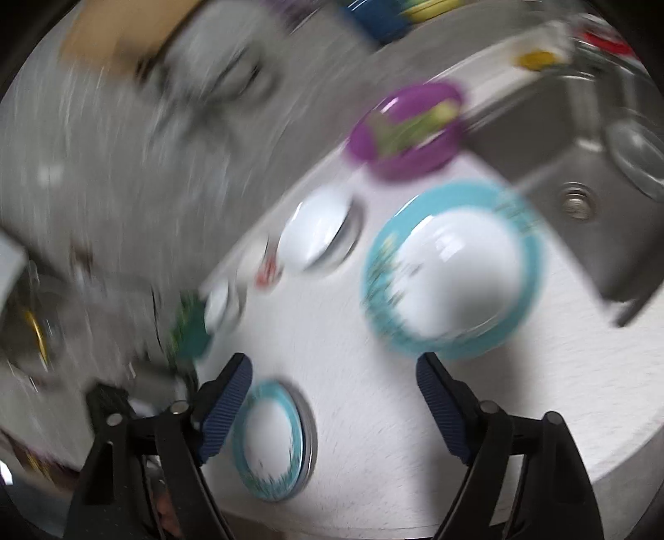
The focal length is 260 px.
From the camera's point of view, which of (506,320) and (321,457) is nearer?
(506,320)

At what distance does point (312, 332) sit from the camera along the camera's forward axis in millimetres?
355

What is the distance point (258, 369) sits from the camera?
0.415 m

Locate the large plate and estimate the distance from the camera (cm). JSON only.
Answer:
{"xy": [269, 436], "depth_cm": 32.2}

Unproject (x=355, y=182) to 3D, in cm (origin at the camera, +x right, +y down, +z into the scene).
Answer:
(4.2, -19.3, 44.3)

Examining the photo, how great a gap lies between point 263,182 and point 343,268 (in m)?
0.262

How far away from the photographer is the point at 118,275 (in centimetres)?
54.7

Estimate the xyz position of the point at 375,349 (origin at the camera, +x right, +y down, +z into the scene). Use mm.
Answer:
(47, 69, 271)

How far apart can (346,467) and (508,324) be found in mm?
214

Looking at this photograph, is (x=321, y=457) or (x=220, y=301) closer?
(x=321, y=457)

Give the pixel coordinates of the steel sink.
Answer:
(581,165)

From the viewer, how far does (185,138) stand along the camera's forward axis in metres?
0.355

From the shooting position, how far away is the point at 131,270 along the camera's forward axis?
55.2 cm

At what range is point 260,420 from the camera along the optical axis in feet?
1.144

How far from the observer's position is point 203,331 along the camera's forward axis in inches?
23.77

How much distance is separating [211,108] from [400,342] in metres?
0.466

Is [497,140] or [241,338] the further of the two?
[241,338]

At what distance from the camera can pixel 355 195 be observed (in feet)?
1.396

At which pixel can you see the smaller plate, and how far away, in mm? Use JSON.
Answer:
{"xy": [452, 269], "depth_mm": 242}

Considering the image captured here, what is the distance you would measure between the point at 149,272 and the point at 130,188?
10.39 inches
